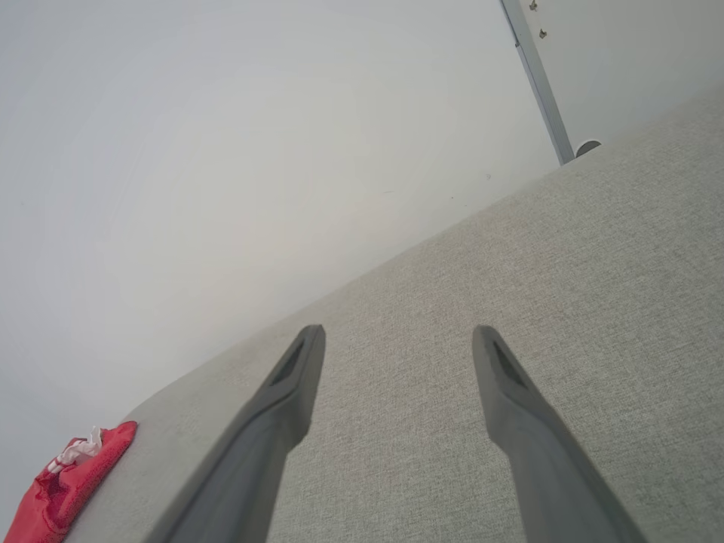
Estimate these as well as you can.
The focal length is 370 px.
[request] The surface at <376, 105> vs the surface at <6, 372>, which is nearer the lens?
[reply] the surface at <376, 105>
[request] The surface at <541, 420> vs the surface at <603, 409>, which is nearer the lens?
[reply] the surface at <541, 420>
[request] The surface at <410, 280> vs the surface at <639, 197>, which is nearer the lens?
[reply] the surface at <639, 197>
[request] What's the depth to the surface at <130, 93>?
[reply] 23.4 in
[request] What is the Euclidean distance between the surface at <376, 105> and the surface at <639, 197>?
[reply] 15.7 in
